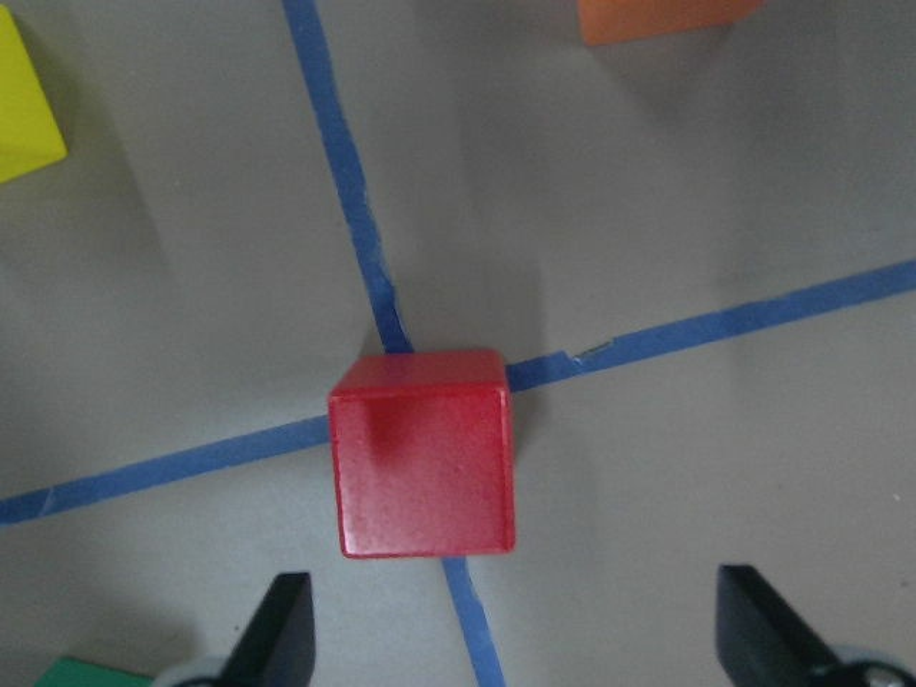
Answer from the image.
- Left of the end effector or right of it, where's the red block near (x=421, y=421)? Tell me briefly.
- Left.
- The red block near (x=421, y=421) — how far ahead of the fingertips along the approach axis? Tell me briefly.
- 2.0 cm ahead.
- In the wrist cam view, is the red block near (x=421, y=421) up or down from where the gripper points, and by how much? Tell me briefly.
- Jog 3.6 cm up.
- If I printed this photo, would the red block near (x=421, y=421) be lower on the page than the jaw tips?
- No.
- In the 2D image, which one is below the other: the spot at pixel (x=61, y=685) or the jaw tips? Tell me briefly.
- The spot at pixel (x=61, y=685) appears below the jaw tips in the 2D image.
